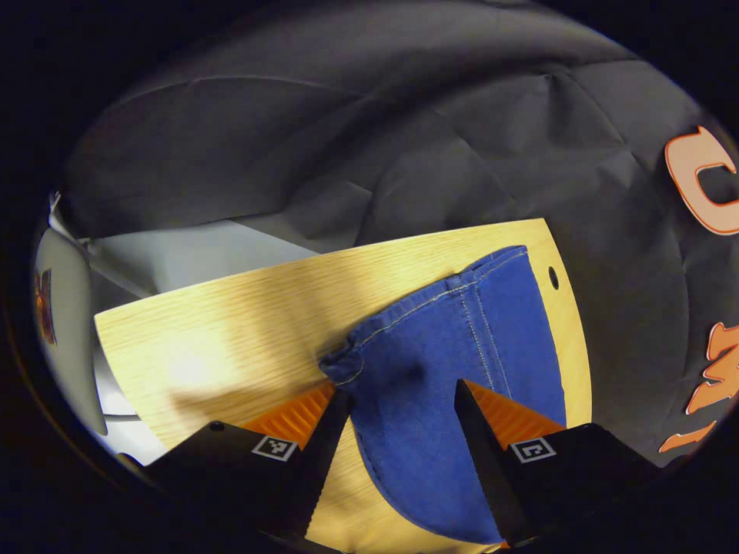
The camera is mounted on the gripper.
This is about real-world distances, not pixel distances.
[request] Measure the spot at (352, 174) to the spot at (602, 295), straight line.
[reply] 83.2 centimetres.
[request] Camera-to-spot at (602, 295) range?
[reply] 43.5 centimetres.
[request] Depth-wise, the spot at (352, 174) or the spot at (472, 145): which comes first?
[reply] The spot at (472, 145).
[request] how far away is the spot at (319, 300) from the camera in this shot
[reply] 15.1 centimetres.
